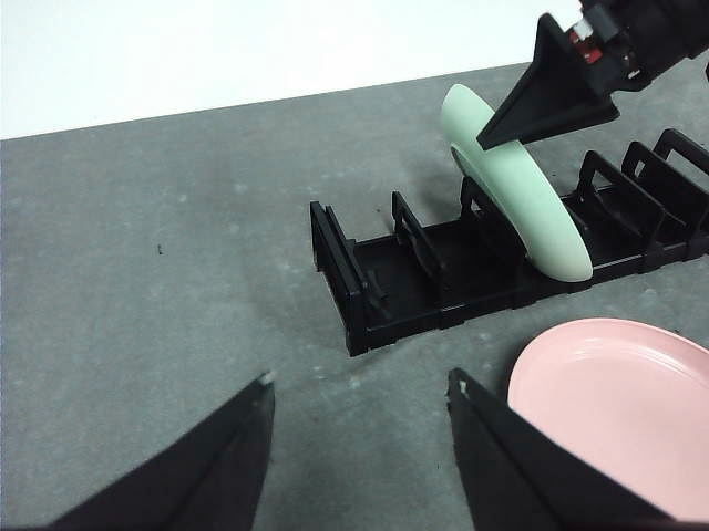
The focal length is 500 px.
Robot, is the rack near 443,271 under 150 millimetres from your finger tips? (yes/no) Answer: no
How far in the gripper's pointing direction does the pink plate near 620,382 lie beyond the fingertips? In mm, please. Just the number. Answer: 239
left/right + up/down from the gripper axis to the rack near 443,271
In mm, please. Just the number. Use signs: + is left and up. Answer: [-65, -77]
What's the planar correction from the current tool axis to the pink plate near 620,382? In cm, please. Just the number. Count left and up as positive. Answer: [-20.4, -15.6]
